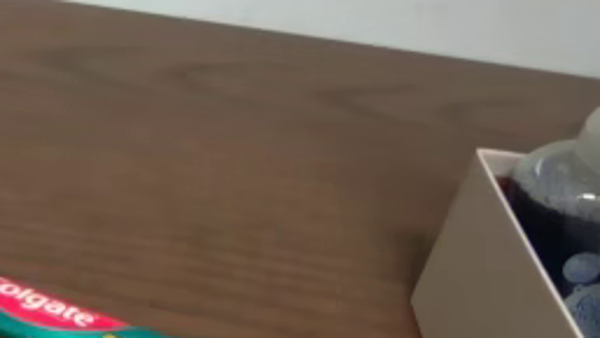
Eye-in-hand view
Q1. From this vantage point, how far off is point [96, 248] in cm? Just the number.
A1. 36.0

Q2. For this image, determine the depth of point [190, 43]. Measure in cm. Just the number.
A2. 56.7

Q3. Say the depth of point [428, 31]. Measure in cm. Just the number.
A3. 65.1

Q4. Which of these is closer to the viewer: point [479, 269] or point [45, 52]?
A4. point [479, 269]

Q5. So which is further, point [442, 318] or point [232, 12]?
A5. point [232, 12]

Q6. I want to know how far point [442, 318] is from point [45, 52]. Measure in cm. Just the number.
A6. 31.8

